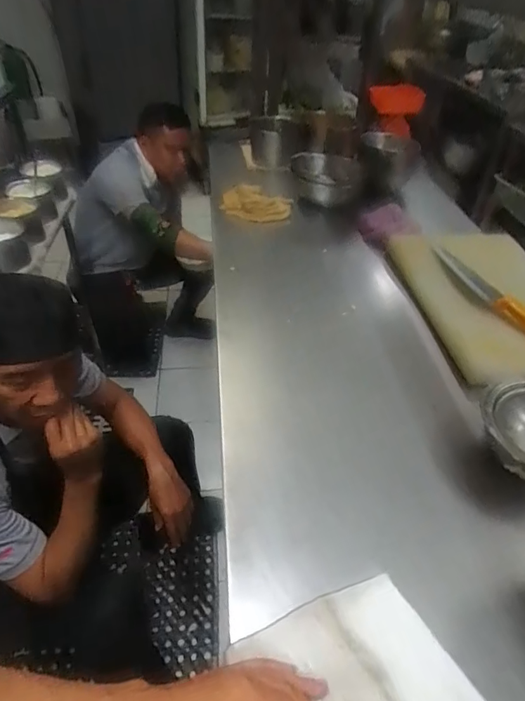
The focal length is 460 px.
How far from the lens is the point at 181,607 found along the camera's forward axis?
1296 millimetres

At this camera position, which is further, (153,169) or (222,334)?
(153,169)

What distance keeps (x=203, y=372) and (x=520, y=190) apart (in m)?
1.805

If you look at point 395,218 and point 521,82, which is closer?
point 395,218

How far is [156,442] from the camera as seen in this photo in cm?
104.4

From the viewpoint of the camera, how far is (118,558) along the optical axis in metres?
1.363

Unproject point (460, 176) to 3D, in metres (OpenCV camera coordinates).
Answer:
(1.100, -0.966, 2.531)

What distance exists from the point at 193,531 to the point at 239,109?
1.914 metres

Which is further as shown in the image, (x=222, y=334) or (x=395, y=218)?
(x=222, y=334)

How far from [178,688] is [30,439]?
25.28 inches

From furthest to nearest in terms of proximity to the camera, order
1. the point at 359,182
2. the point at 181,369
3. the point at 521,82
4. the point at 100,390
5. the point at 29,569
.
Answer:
the point at 521,82 > the point at 181,369 > the point at 359,182 > the point at 100,390 > the point at 29,569

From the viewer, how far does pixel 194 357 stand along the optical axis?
1935 mm

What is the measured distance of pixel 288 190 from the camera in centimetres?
136.0

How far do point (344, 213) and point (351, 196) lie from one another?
0.053 m

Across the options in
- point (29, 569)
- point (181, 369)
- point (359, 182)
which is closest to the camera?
point (29, 569)

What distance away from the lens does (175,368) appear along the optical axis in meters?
1.937

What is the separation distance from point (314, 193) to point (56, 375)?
810 mm

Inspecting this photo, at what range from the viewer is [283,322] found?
1209mm

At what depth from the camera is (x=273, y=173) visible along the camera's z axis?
4.345ft

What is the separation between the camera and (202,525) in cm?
146.6

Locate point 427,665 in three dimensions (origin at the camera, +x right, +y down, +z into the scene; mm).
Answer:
(169, 321, 465)

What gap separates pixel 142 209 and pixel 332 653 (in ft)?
4.675

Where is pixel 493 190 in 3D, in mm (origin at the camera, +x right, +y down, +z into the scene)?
(1190, -821, 2347)
